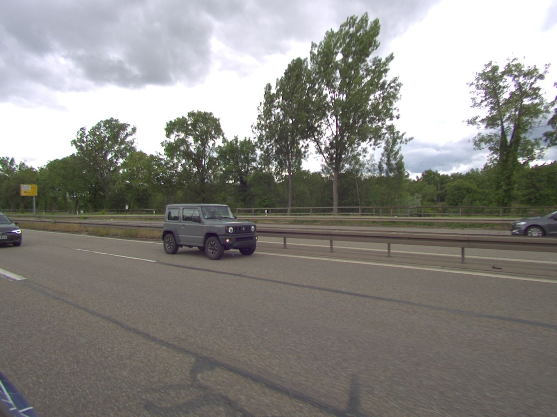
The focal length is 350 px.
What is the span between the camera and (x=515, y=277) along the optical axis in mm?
7175

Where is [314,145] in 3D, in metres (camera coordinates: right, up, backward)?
(3.80, 6.54, -36.81)

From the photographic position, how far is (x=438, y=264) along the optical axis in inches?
345

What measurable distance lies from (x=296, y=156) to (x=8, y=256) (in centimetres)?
3547

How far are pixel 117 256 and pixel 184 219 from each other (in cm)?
228

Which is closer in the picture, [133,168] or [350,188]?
[350,188]

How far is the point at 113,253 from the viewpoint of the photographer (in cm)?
1114

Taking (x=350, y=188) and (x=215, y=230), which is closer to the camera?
(x=215, y=230)

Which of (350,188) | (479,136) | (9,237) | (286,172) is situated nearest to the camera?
(9,237)

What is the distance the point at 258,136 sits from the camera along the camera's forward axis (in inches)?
1495

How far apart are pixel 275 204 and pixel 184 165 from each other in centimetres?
1341

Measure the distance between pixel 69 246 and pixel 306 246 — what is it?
9.22 metres

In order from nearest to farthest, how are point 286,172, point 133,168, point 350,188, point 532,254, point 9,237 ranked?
point 532,254 → point 9,237 → point 350,188 → point 286,172 → point 133,168

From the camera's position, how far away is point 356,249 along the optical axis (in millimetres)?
11861

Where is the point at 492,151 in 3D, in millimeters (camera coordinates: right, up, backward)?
(18838, 4876, -30972)

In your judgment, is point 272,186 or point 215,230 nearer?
point 215,230

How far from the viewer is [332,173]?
4429cm

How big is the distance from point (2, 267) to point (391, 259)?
994 centimetres

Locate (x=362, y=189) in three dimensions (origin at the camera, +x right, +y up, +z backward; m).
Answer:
(9.60, 2.12, -39.82)

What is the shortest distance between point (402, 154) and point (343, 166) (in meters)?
6.73

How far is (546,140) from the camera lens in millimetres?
27934

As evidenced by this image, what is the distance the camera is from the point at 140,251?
39.1 ft

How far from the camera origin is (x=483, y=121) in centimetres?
2907
